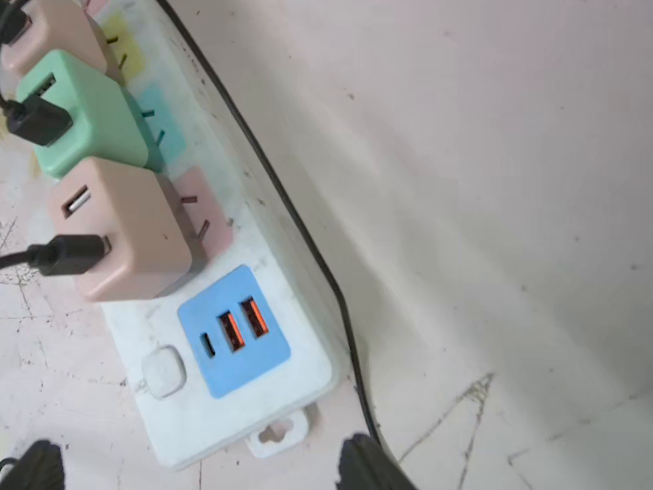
sensor-to-surface at [17, 74] distance - 134 millimeters.
camera depth of the blue USB panel seen at [233, 330] - 160 millimeters.
the surface at [51, 317] farther than the surface at [217, 317] by - 50 millimeters.
farther object (the surface at [547, 21] | the surface at [138, 251]) - The surface at [547, 21].
depth to the surface at [273, 281] - 157 millimeters.
the surface at [591, 28] z distance from camera - 179 millimeters.
3D distance between the surface at [51, 317] and the surface at [591, 28] - 253 millimeters.
